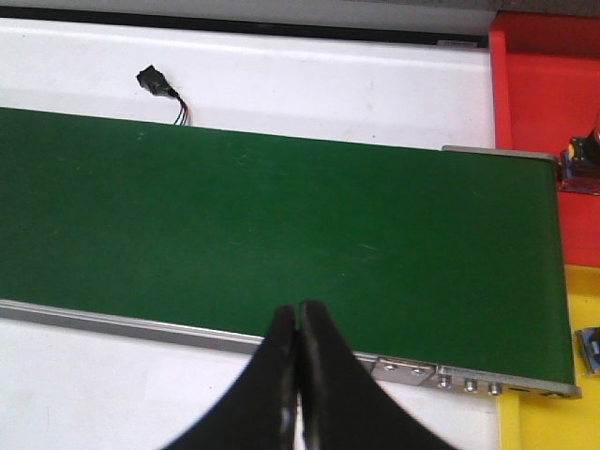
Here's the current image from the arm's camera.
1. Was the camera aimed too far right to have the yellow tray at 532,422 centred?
No
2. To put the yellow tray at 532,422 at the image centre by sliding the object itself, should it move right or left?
Left
